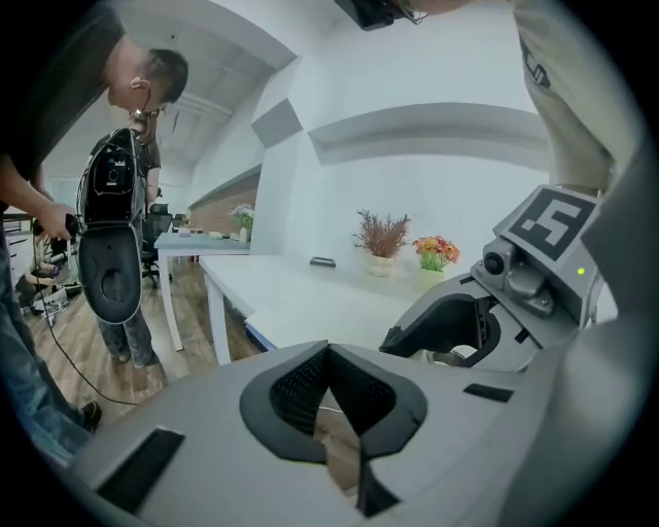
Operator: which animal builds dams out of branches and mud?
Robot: The beaver
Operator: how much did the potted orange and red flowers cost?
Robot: I can't tell the price of the flowers from the photo.
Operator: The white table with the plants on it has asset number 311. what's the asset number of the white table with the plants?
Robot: The white table's asset number is 311.
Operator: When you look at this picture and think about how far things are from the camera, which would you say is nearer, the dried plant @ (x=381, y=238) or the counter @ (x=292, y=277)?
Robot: the counter
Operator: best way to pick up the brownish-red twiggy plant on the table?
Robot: Grip the pot gently, not the brittle stems.
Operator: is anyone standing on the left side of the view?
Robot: Yes, there's a person in a dark shirt and jeans on the left.
